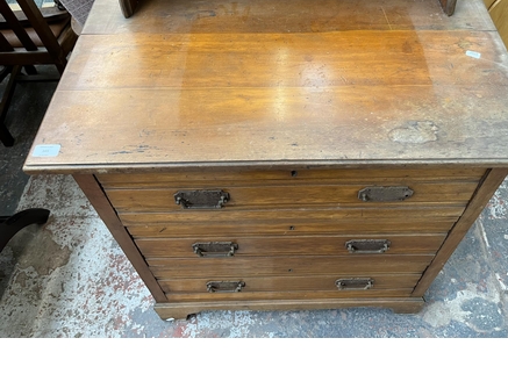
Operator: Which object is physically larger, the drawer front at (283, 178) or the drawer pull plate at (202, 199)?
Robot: my pick is the drawer front
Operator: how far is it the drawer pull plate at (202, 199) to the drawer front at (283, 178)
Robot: 6.5 inches
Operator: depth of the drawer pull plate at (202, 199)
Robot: Maybe 44.9 inches.
